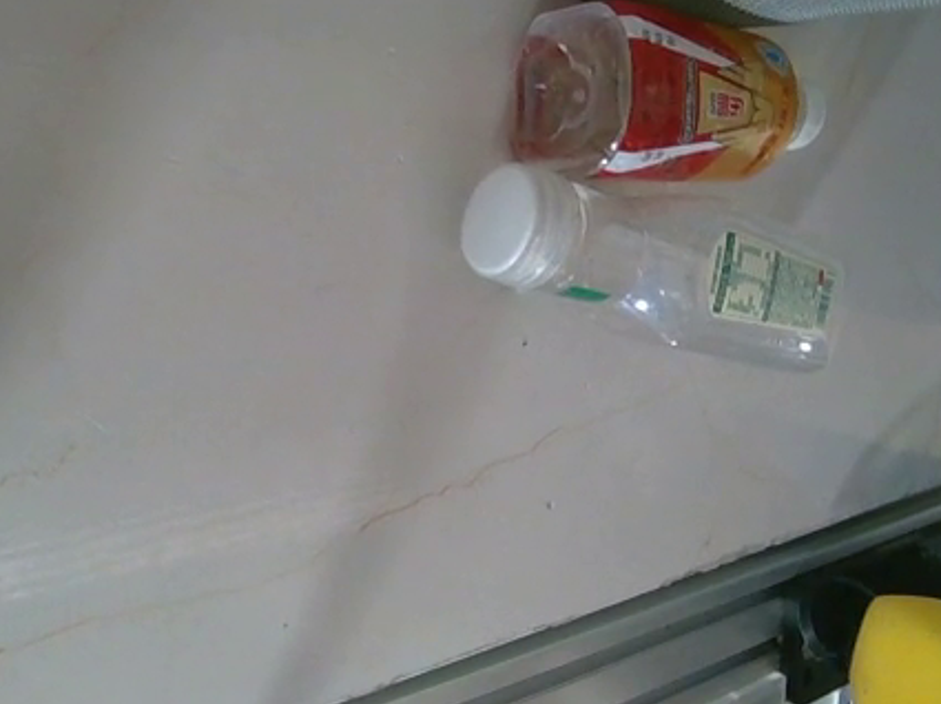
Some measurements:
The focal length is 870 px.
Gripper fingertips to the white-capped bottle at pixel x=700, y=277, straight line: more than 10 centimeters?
yes
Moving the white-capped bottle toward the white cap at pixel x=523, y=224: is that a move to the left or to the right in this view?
left
